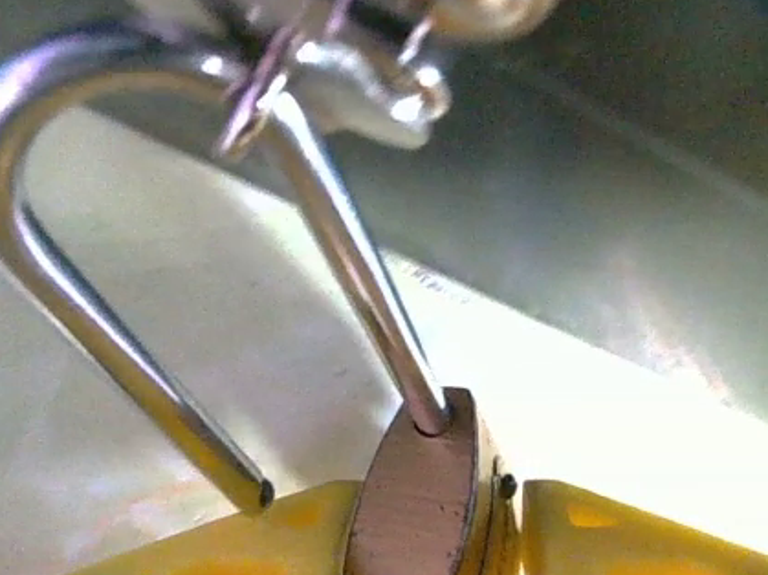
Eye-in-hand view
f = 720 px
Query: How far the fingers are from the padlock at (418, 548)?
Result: 0.019 meters
